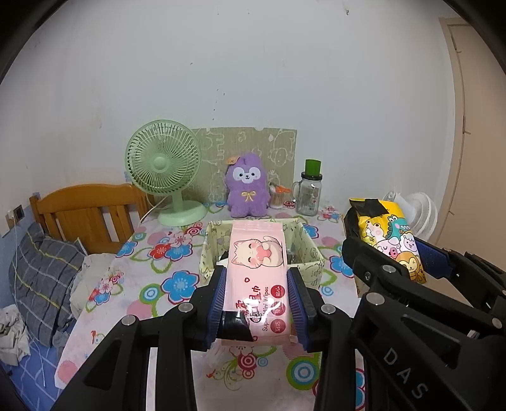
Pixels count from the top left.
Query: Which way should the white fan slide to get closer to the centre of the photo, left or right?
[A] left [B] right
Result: [A] left
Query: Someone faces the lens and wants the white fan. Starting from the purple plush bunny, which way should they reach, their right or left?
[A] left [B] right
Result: [A] left
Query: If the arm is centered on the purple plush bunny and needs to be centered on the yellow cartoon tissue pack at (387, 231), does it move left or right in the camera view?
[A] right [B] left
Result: [A] right
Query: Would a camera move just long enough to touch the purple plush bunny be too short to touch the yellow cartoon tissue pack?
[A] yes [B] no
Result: [B] no
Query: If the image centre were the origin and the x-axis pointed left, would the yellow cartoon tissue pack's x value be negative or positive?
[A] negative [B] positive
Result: [A] negative
